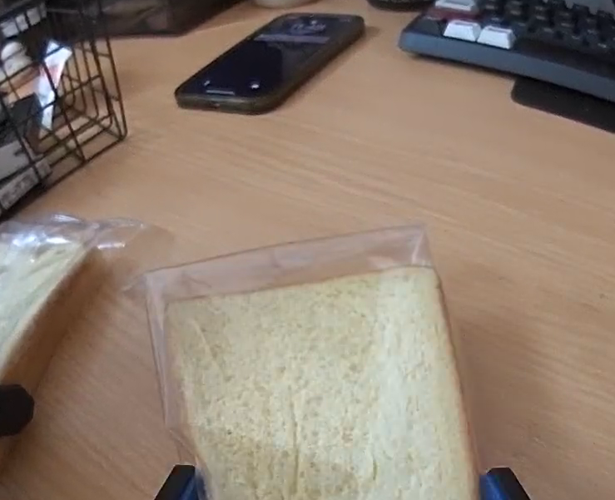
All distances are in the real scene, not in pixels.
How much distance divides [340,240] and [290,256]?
0.017 metres

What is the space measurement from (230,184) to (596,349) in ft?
0.602

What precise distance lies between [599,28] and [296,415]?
33.8cm

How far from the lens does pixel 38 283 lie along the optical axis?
0.198m

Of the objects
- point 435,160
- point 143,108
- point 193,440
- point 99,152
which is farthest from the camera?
point 143,108

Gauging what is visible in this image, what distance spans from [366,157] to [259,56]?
146 mm

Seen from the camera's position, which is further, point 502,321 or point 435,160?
point 435,160

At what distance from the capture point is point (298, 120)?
294mm

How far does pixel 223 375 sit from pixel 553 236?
14.9 centimetres

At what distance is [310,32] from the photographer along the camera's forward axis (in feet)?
1.221

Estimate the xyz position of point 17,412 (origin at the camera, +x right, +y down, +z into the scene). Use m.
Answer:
(-0.107, 0.054, 0.159)

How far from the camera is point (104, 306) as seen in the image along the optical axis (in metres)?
0.211

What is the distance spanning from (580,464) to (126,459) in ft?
0.494

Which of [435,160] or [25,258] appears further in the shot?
[435,160]

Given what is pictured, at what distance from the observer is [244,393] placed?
0.434ft

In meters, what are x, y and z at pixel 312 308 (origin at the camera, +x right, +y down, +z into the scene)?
(0.001, 0.017, 0.150)

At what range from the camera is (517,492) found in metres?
0.093

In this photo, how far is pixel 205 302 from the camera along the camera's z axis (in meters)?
0.157

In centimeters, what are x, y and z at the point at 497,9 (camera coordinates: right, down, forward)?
(13.2, -18.0, 32.8)

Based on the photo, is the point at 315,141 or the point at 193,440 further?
the point at 315,141

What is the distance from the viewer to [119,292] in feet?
0.708

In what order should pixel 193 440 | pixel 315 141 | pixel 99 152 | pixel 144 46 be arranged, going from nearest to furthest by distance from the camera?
pixel 193 440 < pixel 315 141 < pixel 99 152 < pixel 144 46

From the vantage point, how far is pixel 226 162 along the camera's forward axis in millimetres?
274
